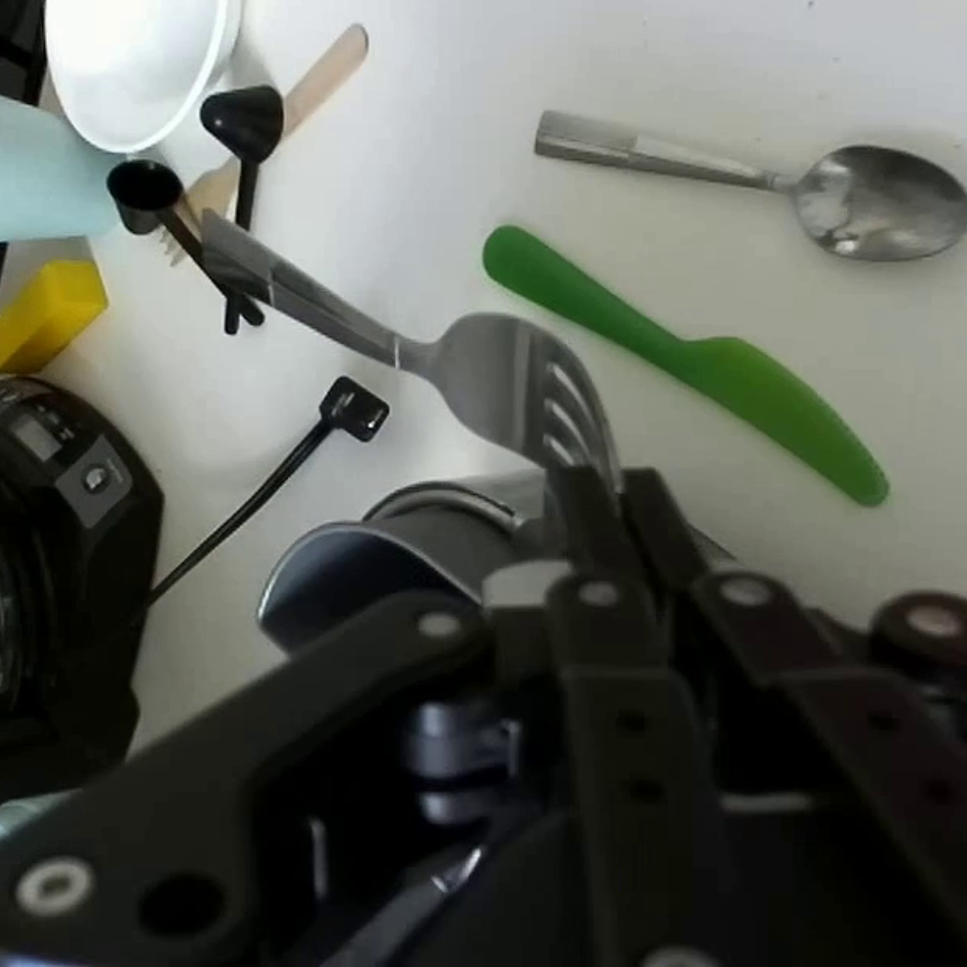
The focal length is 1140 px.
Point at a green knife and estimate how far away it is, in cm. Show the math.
Position in the image: (715, 365)
Endpoints: (492, 233), (882, 470)
Span in pixels = √((882 - 492)² + (470 - 233)²) = 456 px
True span ≈ 16.6 cm
Distance = focal length × true span / span in pixels = 1140 × 16.6 / 456 = 41.5 cm
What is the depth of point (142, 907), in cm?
8.4
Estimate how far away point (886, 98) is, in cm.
34.8
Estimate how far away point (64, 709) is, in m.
0.576
